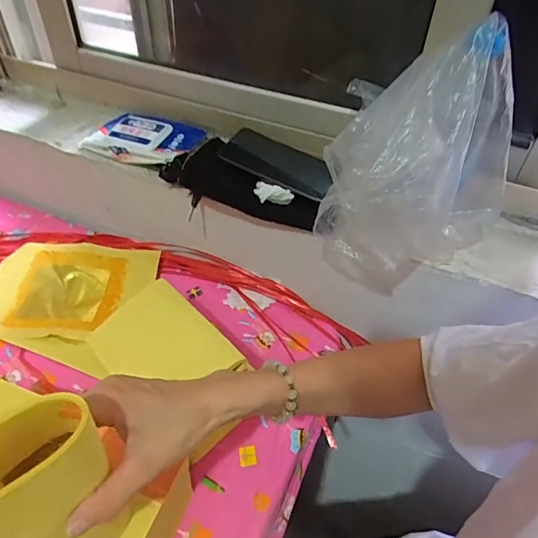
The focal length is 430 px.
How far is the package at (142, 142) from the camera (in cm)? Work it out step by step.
Edge pixels: (79, 146), (206, 132)
Real span ≈ 18.5 cm
Span in pixels = sqrt((206 - 79)^2 + (146 - 132)^2) = 128 px
Depth = focal length * real span / span in pixels = 430 * 18.5 / 128 = 62.1 cm
